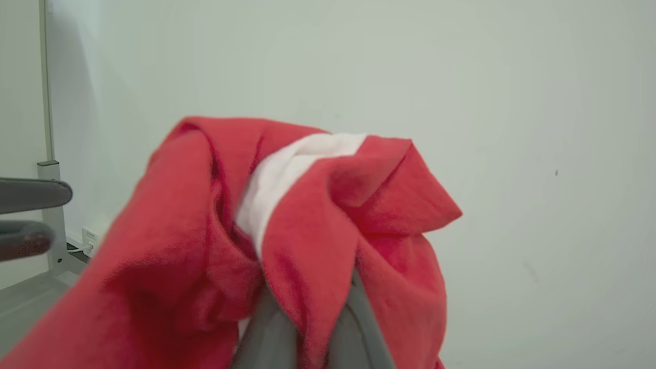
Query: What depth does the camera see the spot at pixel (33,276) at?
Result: 805mm
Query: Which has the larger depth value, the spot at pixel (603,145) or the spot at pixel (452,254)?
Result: The spot at pixel (452,254)
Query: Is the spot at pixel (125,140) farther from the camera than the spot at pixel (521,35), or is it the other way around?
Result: The spot at pixel (125,140)
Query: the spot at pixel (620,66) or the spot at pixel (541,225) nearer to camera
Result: The spot at pixel (620,66)
